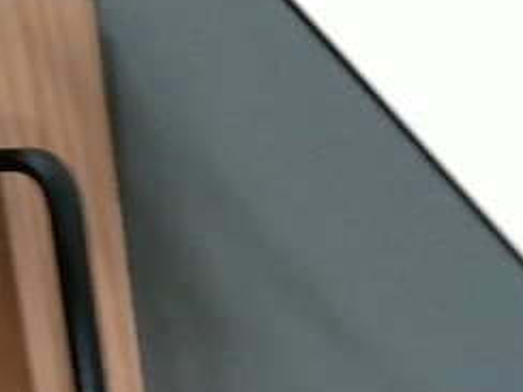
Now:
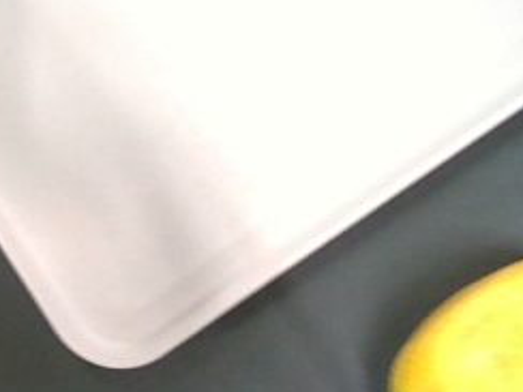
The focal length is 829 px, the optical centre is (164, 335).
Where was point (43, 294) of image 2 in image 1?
[518, 246]
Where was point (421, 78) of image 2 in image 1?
out of view
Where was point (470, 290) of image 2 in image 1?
out of view
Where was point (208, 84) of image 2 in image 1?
out of view
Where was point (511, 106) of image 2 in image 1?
out of view
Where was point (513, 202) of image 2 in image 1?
out of view
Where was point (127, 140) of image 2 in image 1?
out of view
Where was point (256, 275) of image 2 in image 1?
out of view
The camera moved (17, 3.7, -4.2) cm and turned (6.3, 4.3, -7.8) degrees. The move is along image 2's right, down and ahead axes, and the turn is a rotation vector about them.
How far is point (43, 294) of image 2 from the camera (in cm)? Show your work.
In image 1: (518, 246)
Lens distortion: small
Without the rotation = (518, 246) rotated by (-6.3, -4.3, 7.8) degrees = (448, 382)
Disparity in x = 448 - 43 = 405 px
Pixels from centre = 448 - 164 = 284 px
Depth = (focal length · move right - pixels from centre · move ahead) / disparity = (829 · 17 - 284 · (-4.2)) / 405 = (14093 - (-1192.8)) / 405 = 15285.8 / 405 = 37.7 cm
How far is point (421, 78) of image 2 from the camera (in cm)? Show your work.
In image 1: out of view, so can't triangulate
Depth ≈ 32.4 cm
